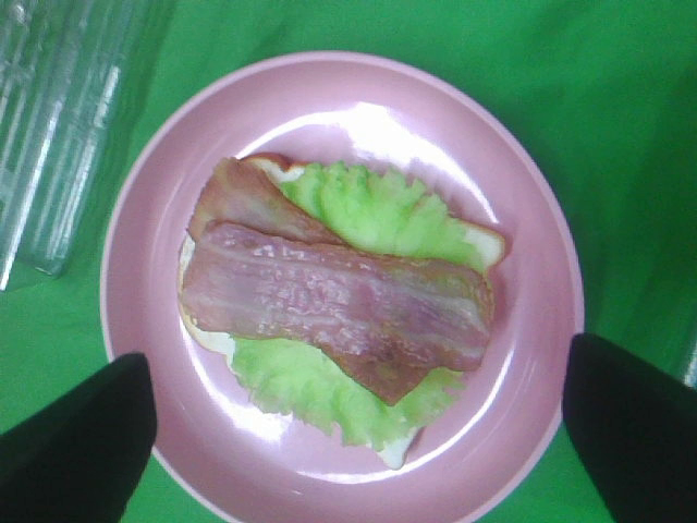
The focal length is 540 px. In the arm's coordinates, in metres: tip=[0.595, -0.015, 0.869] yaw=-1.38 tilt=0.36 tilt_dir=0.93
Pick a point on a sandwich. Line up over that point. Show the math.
Sandwich: at (338, 283)
Going straight down, the gripper lands at: (404, 296)
Offset right in the image ≈ -0.027 m
Offset up in the image ≈ 0.003 m
Image right, in the arm's axes = (cos(yaw), sin(yaw)) = (cos(-1.38), sin(-1.38)) = (0.190, -0.982)
Image up, in the arm's axes = (-sin(yaw), cos(yaw)) = (0.982, 0.190)
Move = offset right * image right + offset up * image up = -0.027 * (0.190, -0.982) + 0.003 * (0.982, 0.190) = (-0.002, 0.027) m
Goal = tip + move = (0.595, -0.015) + (-0.002, 0.027) = (0.593, 0.012) m
Length of the move = sqrt((-0.002)^2 + 0.027^2) = 0.027 m
Lined up before the move (within 0.02 m)? 0.027 >= 0.02, so no
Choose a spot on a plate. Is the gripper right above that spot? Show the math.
Plate: at (328, 106)
Going straight down, the gripper lands at: (404, 296)
Offset right in the image ≈ -0.038 m
Offset up in the image ≈ 0.078 m
Image right, in the arm's axes = (cos(yaw), sin(yaw)) = (cos(-1.38), sin(-1.38)) = (0.190, -0.982)
Image up, in the arm's axes = (-sin(yaw), cos(yaw)) = (0.982, 0.190)
Move = offset right * image right + offset up * image up = -0.038 * (0.190, -0.982) + 0.078 * (0.982, 0.190) = (0.069, 0.052) m
Goal = tip + move = (0.595, -0.015) + (0.069, 0.052) = (0.664, 0.037) m
Length of the move = sqrt(0.069^2 + 0.052^2) = 0.086 m
Lined up (within 0.02 m)? 0.086 >= 0.02, so no
